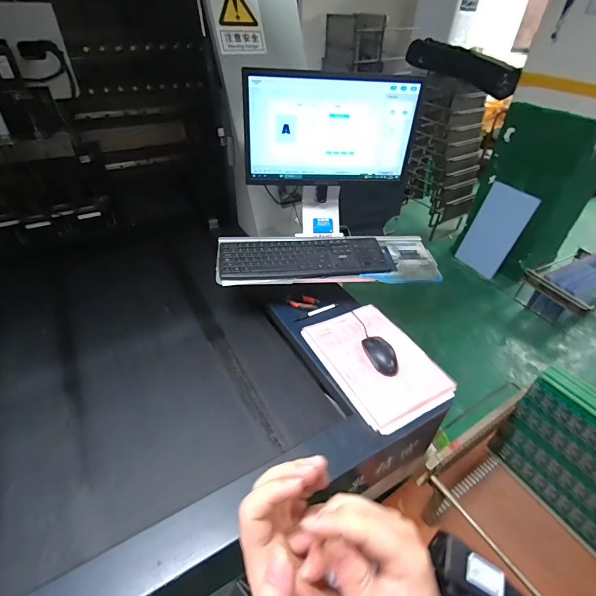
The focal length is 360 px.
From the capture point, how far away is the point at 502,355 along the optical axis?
2026 millimetres

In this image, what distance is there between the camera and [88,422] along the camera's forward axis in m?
0.747

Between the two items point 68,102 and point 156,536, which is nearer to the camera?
point 156,536

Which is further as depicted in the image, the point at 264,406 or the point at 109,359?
the point at 109,359

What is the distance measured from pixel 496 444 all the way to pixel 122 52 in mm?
1677

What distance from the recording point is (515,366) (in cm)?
194.9

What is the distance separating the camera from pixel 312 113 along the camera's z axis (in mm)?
869

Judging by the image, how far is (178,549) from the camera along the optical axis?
1.770 ft

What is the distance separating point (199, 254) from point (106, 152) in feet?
1.620

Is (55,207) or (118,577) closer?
(118,577)

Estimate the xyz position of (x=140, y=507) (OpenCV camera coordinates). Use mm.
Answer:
(-274, 366, 621)

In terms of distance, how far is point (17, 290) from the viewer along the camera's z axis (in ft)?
3.280

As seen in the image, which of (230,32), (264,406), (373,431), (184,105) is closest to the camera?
(373,431)

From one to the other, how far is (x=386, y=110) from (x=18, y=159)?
3.264ft

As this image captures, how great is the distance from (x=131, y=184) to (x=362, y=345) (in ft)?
3.147

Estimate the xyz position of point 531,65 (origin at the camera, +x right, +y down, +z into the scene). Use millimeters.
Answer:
(1423, -1416, 2167)

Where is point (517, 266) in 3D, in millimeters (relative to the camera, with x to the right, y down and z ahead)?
(1564, -221, 2528)

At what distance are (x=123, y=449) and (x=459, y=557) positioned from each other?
652 mm

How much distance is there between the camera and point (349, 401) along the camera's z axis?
2.492ft

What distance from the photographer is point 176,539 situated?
1.810 feet

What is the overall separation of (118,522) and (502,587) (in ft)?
1.953

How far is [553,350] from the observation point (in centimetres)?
209.7

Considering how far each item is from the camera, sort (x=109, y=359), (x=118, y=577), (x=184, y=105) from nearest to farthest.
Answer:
(x=118, y=577) < (x=109, y=359) < (x=184, y=105)
